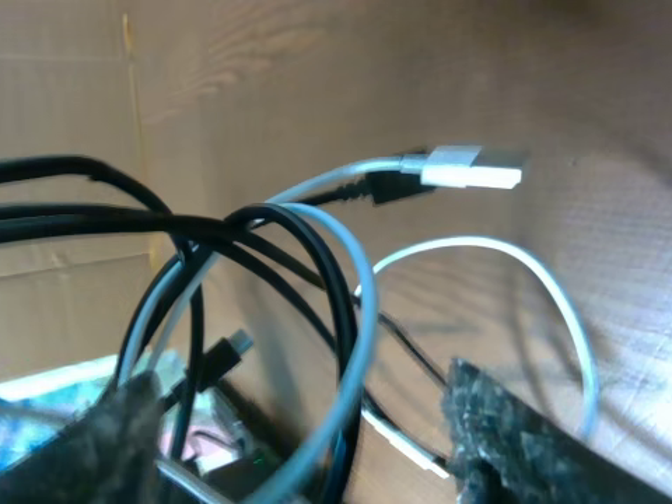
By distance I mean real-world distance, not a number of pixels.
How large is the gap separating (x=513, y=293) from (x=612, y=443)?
2.81 inches

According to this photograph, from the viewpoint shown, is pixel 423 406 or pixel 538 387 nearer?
pixel 538 387

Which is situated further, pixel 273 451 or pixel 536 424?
pixel 273 451

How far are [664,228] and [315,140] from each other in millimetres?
231

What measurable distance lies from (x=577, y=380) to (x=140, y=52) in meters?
0.823

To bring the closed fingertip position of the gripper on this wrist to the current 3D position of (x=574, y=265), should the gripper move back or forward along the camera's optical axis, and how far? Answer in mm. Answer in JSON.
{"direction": "forward", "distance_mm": 103}

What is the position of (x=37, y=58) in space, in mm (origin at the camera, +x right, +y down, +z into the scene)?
(-540, -352, 767)

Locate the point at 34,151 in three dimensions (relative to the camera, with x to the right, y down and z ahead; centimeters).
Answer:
(-55.6, -18.5, 78.3)

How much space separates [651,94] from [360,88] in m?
0.165

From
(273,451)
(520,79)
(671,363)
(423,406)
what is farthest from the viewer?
(273,451)

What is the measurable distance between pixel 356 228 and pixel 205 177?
324 mm

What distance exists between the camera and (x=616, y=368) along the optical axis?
0.624 feet

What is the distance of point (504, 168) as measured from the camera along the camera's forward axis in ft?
0.694

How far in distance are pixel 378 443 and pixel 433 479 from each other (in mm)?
55

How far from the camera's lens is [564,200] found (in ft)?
0.644

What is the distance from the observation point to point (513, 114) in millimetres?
208

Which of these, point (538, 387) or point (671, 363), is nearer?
point (671, 363)

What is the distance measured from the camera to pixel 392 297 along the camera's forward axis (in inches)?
11.79

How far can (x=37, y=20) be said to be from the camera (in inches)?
29.92

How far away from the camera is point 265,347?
1.625 ft

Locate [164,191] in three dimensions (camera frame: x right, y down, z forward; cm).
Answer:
(-30.0, -10.6, 76.7)

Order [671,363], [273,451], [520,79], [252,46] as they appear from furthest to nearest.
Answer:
1. [273,451]
2. [252,46]
3. [520,79]
4. [671,363]

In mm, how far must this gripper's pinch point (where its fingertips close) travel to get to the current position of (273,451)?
432

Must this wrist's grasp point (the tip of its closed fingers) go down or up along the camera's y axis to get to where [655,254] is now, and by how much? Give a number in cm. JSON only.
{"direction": "up", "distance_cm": 3.4}

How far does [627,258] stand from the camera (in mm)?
180

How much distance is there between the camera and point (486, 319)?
24.0 centimetres

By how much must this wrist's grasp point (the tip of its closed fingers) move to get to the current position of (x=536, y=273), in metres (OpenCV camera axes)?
(0.098, -0.025, 0.117)
